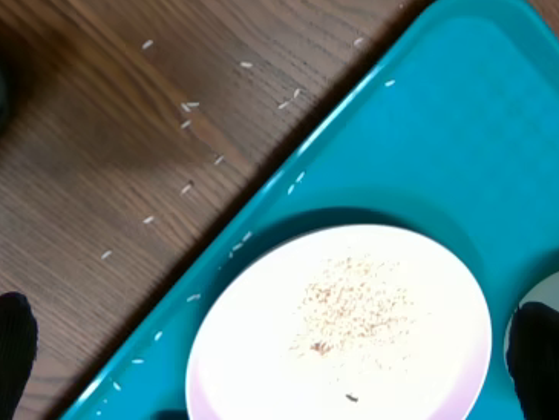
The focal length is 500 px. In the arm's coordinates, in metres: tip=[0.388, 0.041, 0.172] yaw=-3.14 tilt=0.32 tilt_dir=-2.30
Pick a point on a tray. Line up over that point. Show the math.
Tray: at (475, 149)
Going straight down, the gripper lands at: (201, 136)
Error right in the image ≈ 0.162 m
Error up in the image ≈ -0.013 m
Image right, in the arm's axes = (cos(yaw), sin(yaw)) = (cos(-3.14), sin(-3.14)) = (-1.000, -0.002)
Image up, in the arm's axes = (-sin(yaw), cos(yaw)) = (0.002, -1.000)
Move = error right × image right + error up × image up = 0.162 × (-1.000, -0.002) + (-0.013) × (0.002, -1.000) = (-0.162, 0.013) m
Goal = tip + move = (0.388, 0.041) + (-0.162, 0.013) = (0.226, 0.054) m
Distance to move = √((-0.162)² + 0.013²) = 0.163 m
Already lined up (within 0.02 m)? 0.163 ≥ 0.02, so no
